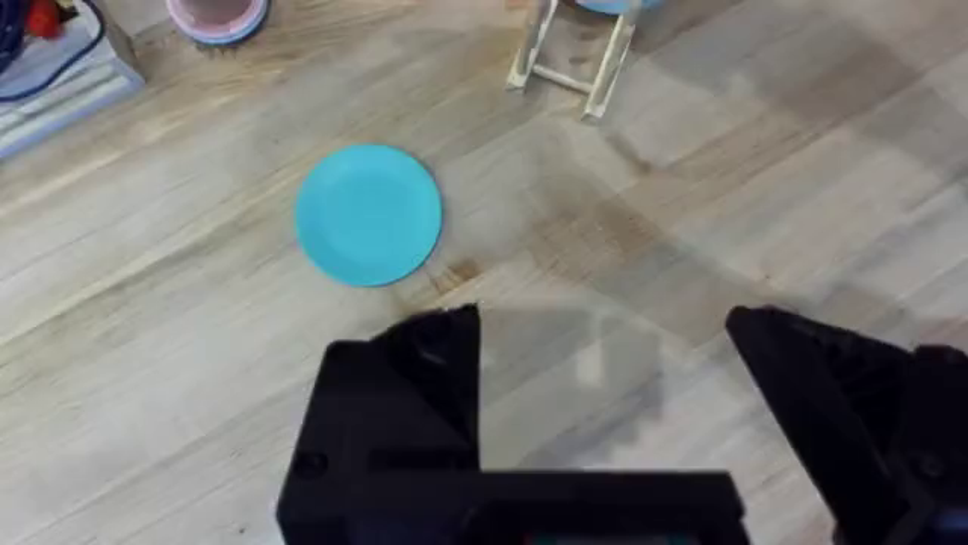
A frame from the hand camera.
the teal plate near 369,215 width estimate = 0.116m
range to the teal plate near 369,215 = 0.437m
